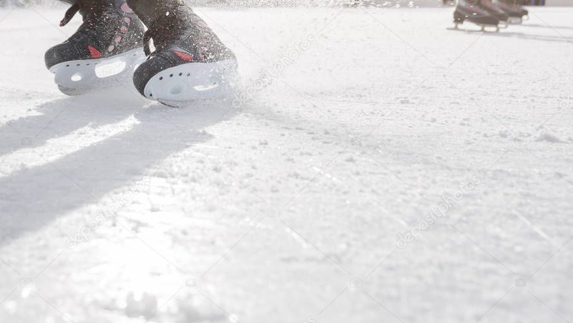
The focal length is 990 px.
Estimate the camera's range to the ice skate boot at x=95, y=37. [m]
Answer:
2.45 m
